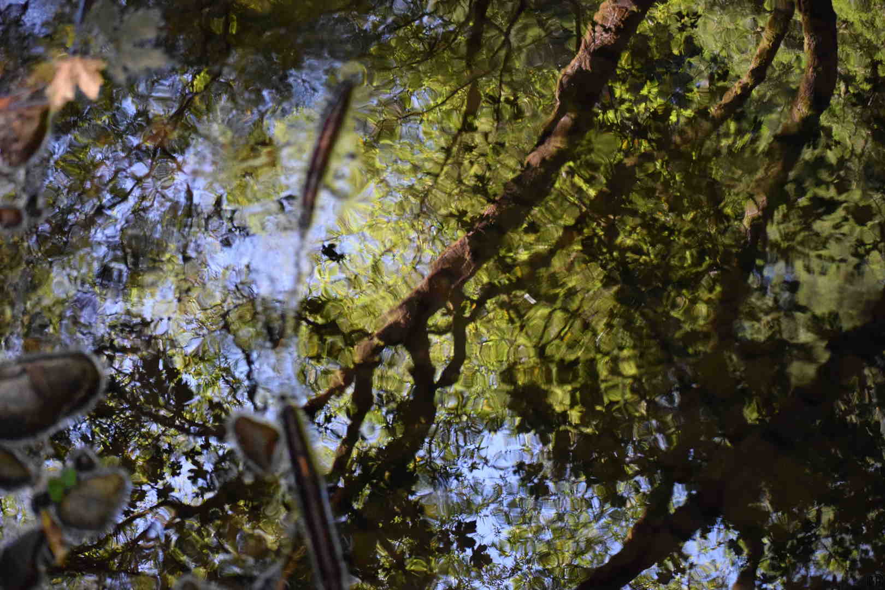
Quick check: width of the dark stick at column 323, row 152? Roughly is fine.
2 cm
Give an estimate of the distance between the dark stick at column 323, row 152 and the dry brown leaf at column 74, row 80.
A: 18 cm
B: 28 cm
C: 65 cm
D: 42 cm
B: 28 cm
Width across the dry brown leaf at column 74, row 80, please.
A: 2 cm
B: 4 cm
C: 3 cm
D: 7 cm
D: 7 cm
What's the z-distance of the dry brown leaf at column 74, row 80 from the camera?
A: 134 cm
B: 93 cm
B: 93 cm
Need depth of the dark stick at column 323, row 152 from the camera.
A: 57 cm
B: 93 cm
B: 93 cm
